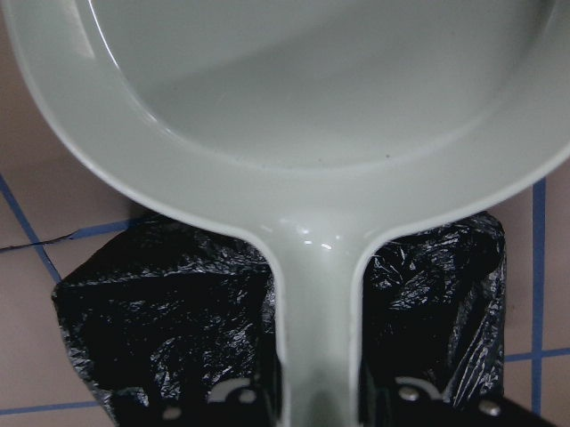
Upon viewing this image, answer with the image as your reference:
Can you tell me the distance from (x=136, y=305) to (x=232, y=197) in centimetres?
20.3

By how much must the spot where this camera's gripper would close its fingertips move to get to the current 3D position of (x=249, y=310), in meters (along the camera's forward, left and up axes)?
(0.212, 0.045, -0.029)

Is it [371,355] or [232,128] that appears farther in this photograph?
[232,128]

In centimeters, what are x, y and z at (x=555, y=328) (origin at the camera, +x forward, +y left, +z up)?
(40.8, -26.6, -11.4)

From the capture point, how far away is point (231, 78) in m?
0.203

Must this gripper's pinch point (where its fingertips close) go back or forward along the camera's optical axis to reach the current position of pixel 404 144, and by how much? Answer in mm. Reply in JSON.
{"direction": "forward", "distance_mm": 43}

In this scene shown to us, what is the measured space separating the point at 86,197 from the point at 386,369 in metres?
0.351

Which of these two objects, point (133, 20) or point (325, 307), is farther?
point (133, 20)

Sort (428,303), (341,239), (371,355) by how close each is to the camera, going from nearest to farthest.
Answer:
1. (371,355)
2. (341,239)
3. (428,303)

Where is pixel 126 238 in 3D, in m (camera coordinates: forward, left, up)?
(0.344, 0.133, -0.021)

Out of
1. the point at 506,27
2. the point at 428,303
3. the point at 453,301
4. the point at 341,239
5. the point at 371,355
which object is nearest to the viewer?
the point at 371,355

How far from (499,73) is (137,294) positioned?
292 mm

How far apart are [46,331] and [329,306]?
454mm

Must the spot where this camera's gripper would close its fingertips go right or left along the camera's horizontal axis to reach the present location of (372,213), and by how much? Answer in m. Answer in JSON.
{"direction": "right", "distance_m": 0.024}

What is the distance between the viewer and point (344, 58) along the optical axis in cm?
19.9

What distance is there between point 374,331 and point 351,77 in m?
0.243

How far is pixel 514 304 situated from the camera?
40.1 cm

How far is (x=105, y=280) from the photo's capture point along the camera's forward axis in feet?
0.985

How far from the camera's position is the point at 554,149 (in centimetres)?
14.4

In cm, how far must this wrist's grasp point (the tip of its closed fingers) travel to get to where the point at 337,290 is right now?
3.1

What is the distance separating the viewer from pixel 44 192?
15.59 inches

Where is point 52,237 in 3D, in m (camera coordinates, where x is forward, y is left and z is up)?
(0.418, 0.236, -0.024)

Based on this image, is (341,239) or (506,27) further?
(506,27)

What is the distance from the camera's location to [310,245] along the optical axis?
16.3 centimetres

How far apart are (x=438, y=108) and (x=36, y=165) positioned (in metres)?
0.357

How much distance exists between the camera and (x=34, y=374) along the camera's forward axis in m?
0.517

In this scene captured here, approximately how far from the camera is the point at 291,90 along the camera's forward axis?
0.204 meters
